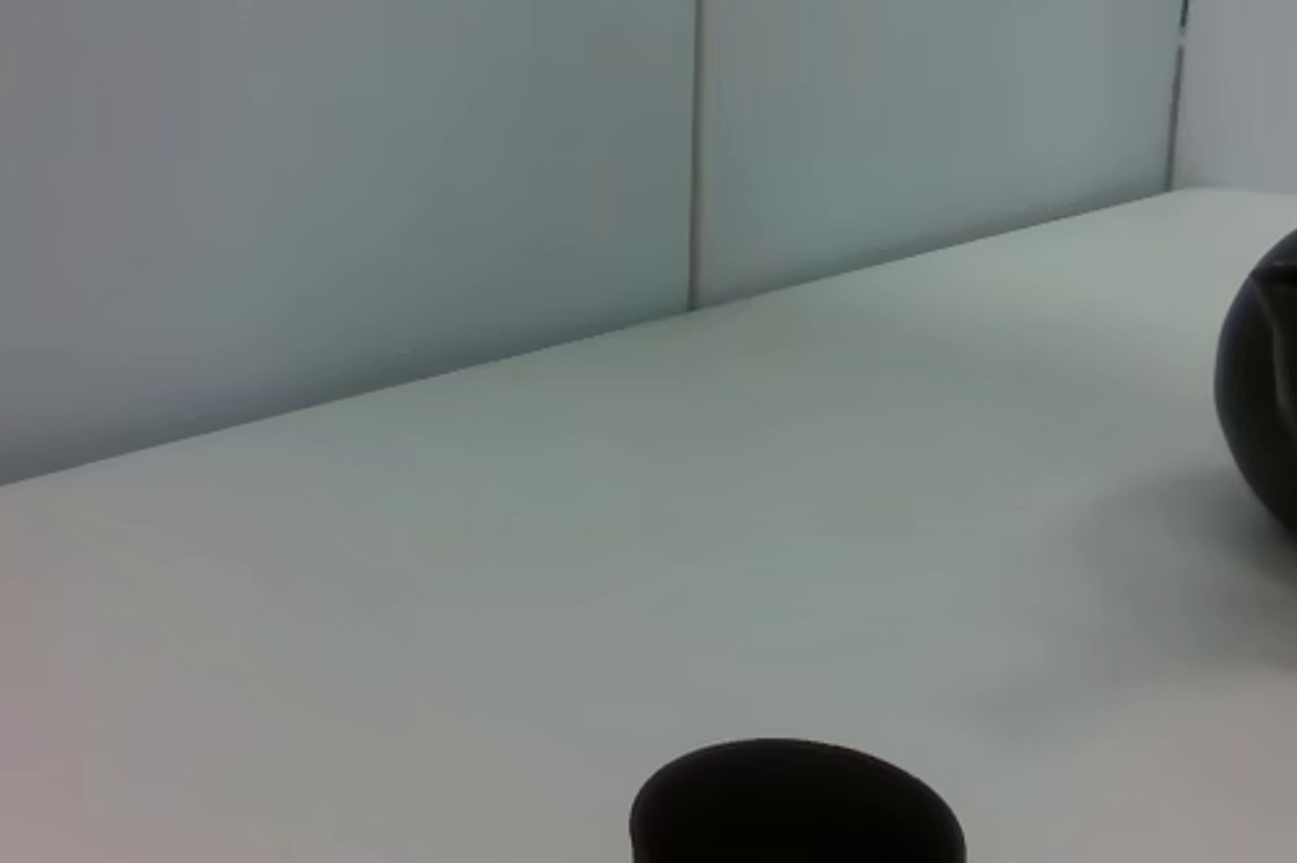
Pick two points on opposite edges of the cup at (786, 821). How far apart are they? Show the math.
Real span: about 5.2 cm
Edge pixels: (630, 821), (957, 821)
Span in the image = 957 - 630 = 327 px
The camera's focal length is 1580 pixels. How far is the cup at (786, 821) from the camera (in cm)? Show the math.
Distance = focal length * real span / span in the image = 1580 * 5.2 / 327 = 25.1 cm
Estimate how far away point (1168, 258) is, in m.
0.754
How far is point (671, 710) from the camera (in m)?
0.340
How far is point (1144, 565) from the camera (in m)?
0.412
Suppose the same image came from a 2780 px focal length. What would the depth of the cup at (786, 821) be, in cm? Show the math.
Distance = focal length * real span / span in the image = 2780 * 5.2 / 327 = 44.2 cm
